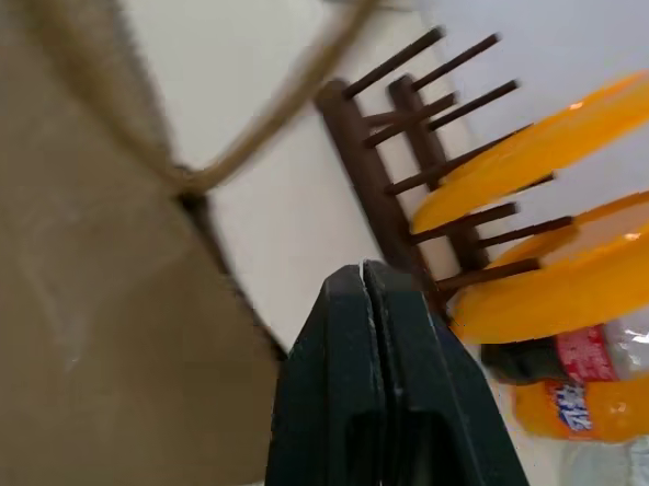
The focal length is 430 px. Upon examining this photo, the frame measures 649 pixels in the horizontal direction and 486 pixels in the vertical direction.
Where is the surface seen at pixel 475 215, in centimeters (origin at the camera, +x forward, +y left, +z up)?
(27.8, -9.6, 1.8)

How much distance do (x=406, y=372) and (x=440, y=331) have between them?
0.038ft

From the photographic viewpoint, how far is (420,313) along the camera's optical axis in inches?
2.82

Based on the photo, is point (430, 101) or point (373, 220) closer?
point (373, 220)

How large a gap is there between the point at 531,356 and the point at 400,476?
1.017ft

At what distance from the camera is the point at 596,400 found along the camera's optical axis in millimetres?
323

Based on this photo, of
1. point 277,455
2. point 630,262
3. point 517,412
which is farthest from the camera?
point 517,412

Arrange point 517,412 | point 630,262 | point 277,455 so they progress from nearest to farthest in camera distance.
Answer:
point 277,455 → point 630,262 → point 517,412

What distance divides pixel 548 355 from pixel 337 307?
1.005 ft

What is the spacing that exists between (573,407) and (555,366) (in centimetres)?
4.4

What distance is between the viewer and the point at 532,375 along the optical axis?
0.336 metres

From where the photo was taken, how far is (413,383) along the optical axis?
61mm

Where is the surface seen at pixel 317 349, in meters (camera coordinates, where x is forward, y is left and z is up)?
(0.071, 0.001, -0.018)

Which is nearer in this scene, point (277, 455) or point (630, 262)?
point (277, 455)

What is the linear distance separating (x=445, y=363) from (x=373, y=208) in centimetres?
24.7

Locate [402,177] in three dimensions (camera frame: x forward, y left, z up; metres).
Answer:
(0.362, -0.065, 0.054)

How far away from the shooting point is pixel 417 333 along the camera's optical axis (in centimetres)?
6.8

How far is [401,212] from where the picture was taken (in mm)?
314

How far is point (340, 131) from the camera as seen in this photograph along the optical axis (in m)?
0.307

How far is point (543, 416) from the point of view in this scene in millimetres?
353

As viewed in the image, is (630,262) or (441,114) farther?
(441,114)

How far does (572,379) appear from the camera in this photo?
0.317 m

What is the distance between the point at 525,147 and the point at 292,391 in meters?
0.225
